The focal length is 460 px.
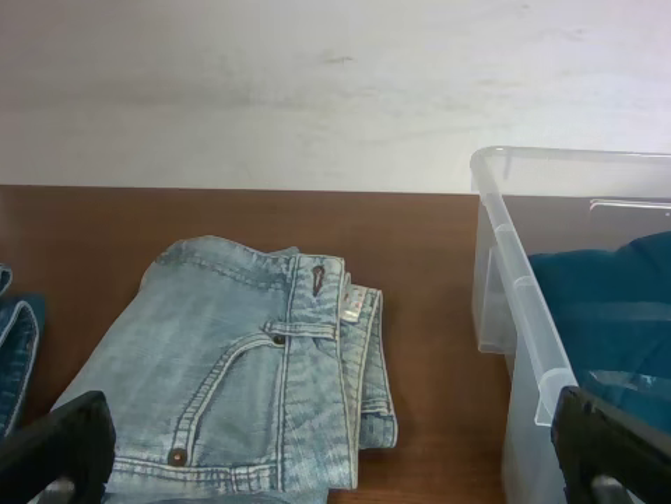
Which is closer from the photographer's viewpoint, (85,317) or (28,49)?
(85,317)

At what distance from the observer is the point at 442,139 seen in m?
0.59

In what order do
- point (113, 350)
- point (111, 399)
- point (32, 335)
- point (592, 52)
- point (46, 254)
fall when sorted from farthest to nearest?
point (592, 52)
point (46, 254)
point (32, 335)
point (113, 350)
point (111, 399)

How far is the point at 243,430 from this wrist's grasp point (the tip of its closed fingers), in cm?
17.4

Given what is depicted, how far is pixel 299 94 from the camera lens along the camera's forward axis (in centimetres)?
57.5

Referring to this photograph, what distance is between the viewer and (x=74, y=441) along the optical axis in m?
0.08

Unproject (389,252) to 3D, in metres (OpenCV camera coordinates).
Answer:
(0.058, 0.001, 0.490)

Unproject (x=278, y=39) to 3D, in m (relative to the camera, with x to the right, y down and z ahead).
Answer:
(-0.068, -0.255, 0.545)

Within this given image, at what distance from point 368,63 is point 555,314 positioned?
388mm

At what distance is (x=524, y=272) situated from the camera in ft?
0.67

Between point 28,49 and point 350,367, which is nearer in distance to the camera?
point 350,367

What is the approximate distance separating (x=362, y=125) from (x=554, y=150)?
28.6cm

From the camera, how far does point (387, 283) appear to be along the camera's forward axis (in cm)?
44.0

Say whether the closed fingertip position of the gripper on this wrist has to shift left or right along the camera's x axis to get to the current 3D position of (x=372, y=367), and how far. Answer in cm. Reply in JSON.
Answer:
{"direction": "right", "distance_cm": 2.6}

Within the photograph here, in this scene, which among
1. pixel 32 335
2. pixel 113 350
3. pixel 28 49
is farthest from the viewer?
pixel 28 49

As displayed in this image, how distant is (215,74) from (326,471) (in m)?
0.50

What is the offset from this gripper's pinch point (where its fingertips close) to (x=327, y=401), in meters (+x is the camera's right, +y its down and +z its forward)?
(-0.004, 0.054, 0.172)

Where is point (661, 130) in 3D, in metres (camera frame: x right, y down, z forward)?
(0.411, -0.152, 0.564)

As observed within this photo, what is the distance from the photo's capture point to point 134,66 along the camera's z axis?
0.57 meters

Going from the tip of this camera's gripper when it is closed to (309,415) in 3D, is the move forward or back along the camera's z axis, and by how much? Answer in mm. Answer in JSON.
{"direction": "forward", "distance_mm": 160}

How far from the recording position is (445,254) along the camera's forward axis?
1.597 ft

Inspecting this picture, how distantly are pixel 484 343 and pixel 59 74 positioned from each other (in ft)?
1.99

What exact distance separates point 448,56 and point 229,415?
47.3 cm

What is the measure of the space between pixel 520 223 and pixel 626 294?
0.356 ft

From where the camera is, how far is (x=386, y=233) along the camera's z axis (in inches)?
20.82

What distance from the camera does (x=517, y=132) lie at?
0.58 m

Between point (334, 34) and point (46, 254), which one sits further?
point (334, 34)
